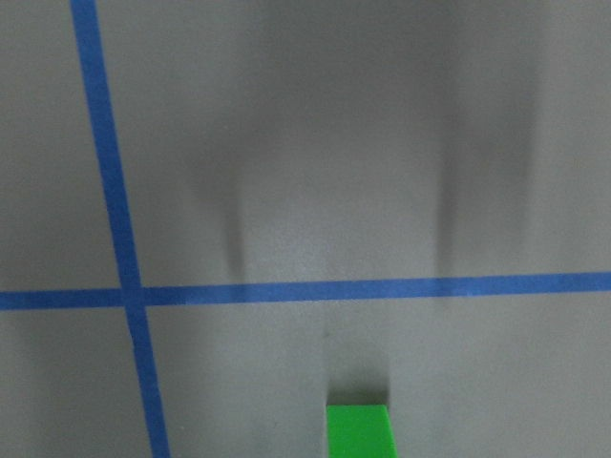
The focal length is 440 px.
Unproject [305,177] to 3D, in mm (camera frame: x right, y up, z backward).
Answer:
(-1, 22, -196)

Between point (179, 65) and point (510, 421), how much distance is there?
0.797ft

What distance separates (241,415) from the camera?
23.7 cm

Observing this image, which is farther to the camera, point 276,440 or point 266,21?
point 276,440

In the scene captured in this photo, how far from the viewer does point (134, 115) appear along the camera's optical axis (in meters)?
0.188

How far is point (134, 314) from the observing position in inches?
8.58

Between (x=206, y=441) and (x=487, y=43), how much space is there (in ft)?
0.787

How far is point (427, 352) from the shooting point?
225mm

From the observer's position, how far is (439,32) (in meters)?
0.178

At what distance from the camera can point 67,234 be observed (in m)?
0.204

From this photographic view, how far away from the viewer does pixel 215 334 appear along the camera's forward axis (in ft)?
0.727

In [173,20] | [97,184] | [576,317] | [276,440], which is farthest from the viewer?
[276,440]

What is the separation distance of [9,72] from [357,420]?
0.224 meters

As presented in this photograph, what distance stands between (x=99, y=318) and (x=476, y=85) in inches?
8.08

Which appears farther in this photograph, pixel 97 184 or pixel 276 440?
pixel 276 440

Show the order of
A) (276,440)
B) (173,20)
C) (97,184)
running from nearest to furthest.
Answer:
(173,20) < (97,184) < (276,440)

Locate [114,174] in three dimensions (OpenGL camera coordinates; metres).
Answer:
(-0.085, 0.024, -0.195)

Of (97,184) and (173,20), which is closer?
(173,20)

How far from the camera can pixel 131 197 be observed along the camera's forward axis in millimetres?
199

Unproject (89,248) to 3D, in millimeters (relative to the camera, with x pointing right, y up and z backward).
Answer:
(-102, -10, -207)

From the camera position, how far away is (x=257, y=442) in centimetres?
24.3

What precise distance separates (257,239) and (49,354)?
125 mm

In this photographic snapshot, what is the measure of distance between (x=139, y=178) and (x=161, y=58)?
0.052m
